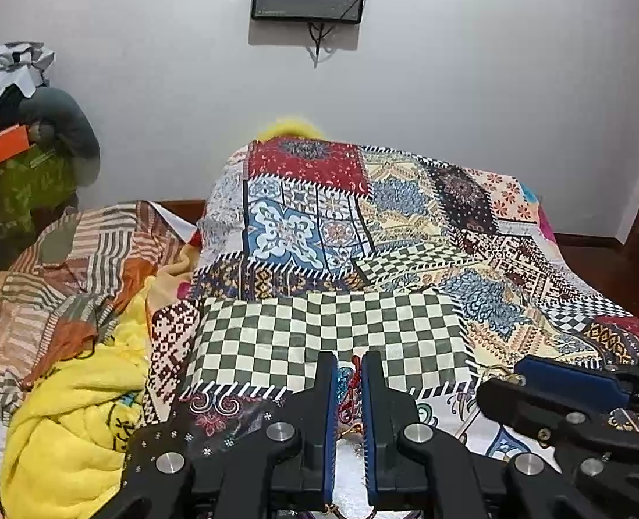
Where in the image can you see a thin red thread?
(356, 379)

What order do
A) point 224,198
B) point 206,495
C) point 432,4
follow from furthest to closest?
1. point 432,4
2. point 224,198
3. point 206,495

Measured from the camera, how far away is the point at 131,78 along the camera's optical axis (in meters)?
1.164

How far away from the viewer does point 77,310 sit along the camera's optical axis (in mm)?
582

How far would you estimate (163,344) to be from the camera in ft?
1.158

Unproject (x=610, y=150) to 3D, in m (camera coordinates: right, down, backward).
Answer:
(1.601, -0.640, -1.441)

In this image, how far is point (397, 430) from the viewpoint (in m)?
0.079

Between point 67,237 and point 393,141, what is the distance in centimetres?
125.5

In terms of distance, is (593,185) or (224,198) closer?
(224,198)

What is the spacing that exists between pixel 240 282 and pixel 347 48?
1.128 meters

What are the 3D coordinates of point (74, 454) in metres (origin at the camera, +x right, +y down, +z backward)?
(-0.244, 0.182, -0.248)

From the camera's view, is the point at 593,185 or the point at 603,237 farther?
the point at 603,237

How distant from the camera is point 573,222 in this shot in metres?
1.719

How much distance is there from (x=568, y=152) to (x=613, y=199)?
565 mm

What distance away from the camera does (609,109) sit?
130.5 cm

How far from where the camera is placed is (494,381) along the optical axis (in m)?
0.125

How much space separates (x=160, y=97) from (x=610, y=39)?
2.141 meters

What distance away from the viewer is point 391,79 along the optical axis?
4.183 ft

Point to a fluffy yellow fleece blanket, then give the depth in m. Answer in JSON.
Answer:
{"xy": [64, 423], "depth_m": 0.266}
